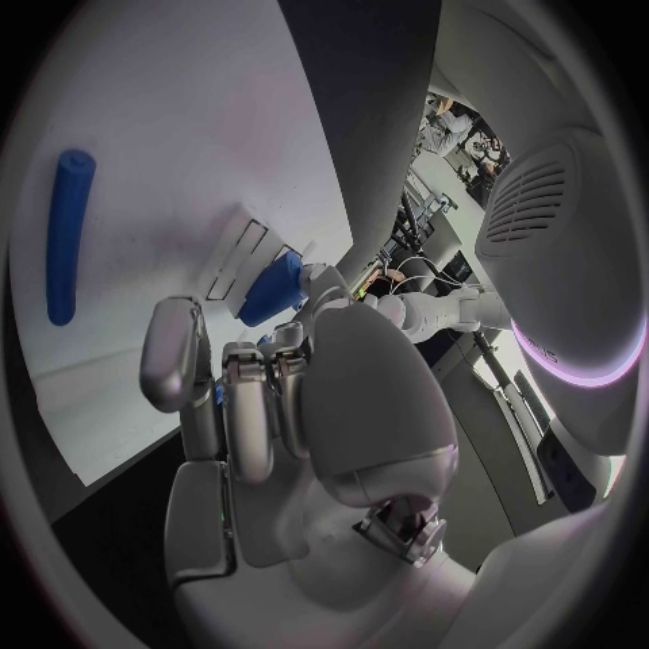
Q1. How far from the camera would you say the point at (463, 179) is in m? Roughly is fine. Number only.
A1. 1.9

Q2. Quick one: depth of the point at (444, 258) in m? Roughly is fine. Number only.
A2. 1.3

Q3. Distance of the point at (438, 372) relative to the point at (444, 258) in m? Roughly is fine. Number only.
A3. 1.8

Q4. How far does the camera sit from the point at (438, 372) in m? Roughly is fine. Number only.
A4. 2.5

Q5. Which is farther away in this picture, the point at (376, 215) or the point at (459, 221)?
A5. point at (459, 221)

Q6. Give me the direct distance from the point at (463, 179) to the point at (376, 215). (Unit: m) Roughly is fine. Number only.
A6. 3.0

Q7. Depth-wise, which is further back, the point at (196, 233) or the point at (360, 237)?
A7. point at (360, 237)

